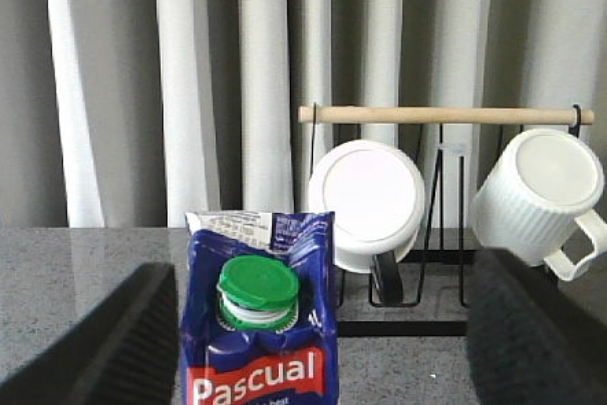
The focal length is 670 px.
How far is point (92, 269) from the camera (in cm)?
64.0
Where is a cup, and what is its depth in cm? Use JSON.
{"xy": [541, 190], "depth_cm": 49.4}
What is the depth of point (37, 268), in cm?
64.0
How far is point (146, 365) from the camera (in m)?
0.097
